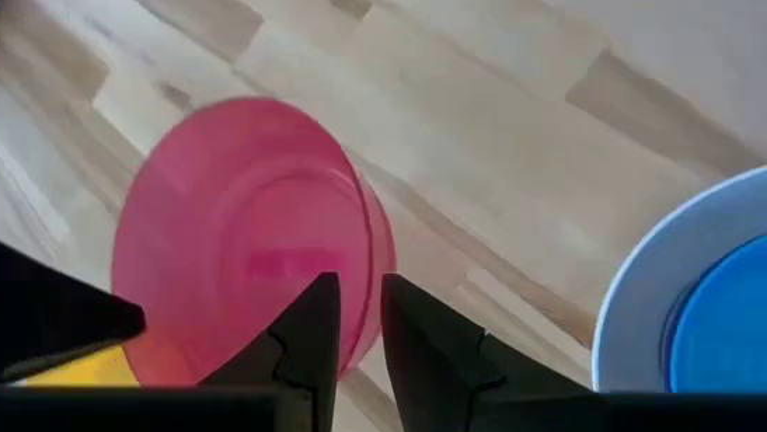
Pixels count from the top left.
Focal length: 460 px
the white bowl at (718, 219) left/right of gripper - right
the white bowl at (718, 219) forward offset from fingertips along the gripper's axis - 2.2 inches
